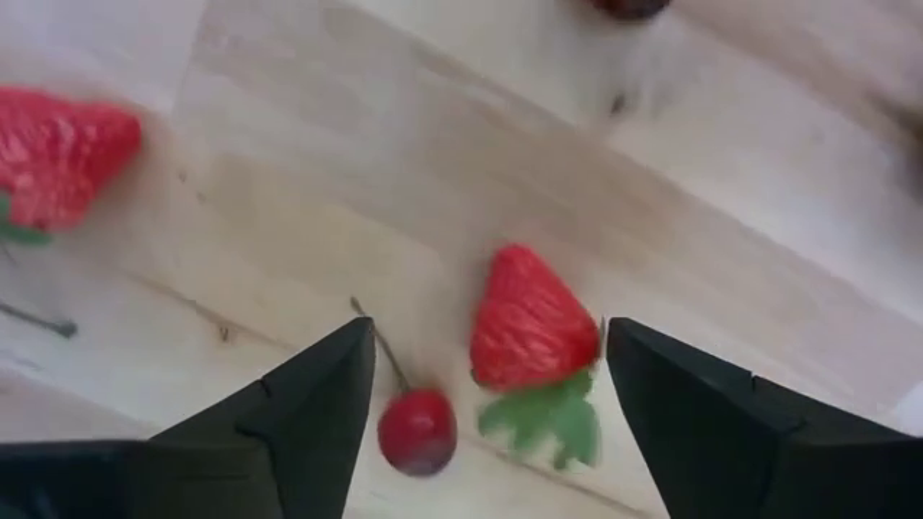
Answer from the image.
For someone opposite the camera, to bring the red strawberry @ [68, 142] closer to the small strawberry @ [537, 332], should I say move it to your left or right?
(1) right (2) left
(2)
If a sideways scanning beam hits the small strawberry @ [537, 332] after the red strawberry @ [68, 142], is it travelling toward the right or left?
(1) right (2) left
(1)
